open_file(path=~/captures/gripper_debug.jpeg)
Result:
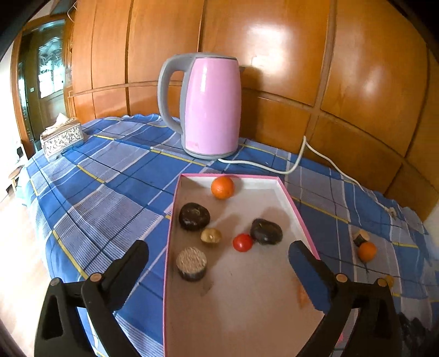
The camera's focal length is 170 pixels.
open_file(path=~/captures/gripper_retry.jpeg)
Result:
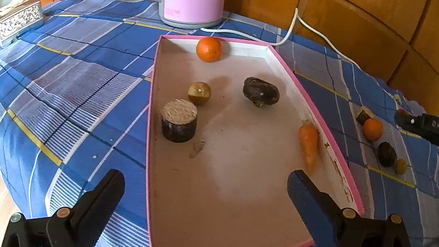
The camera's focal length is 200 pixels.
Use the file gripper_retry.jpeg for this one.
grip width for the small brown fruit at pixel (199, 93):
0.026 m
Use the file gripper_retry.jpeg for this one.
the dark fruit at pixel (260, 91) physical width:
0.046 m
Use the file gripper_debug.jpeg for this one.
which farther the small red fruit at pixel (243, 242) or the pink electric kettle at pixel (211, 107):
The pink electric kettle
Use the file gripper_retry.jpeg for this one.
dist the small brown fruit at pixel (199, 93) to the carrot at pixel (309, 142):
0.135 m
